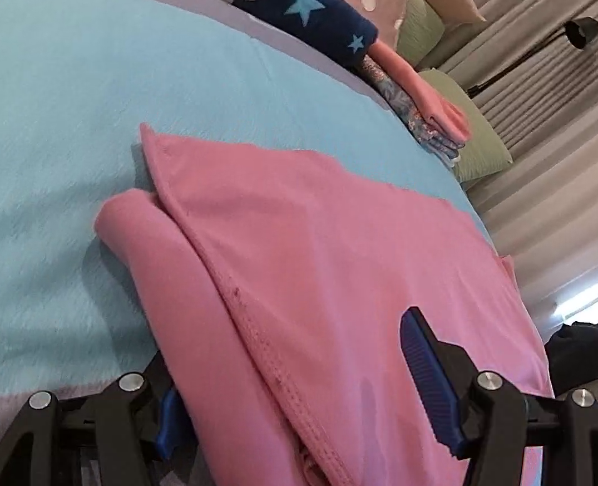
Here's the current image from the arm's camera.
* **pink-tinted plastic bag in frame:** No.
* **depth at the pink garment seen at column 317, row 255 (metres):** 0.146
